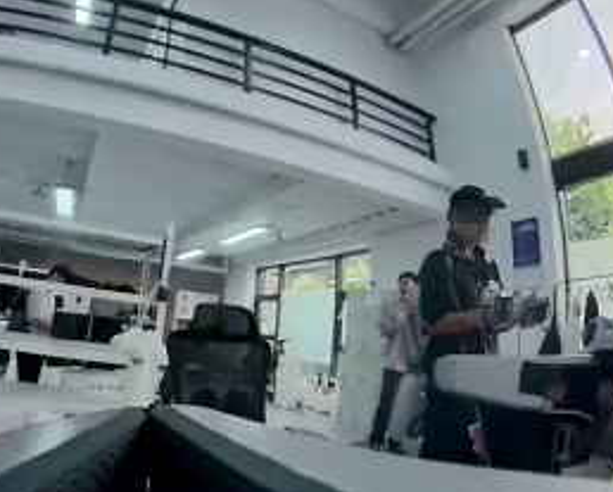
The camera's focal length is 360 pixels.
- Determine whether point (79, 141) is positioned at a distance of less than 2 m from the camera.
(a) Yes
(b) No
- (b)
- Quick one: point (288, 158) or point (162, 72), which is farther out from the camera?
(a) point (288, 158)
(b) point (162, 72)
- (a)
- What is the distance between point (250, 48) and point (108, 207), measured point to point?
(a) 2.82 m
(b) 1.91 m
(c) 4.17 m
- (a)
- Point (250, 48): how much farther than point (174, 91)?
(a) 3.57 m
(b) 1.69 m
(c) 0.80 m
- (c)
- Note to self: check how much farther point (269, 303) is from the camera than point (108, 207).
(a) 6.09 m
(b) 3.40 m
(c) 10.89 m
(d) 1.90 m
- (d)
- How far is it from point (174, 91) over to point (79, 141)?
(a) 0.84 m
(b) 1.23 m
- (b)
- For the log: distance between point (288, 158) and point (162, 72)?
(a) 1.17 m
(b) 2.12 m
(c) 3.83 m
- (a)
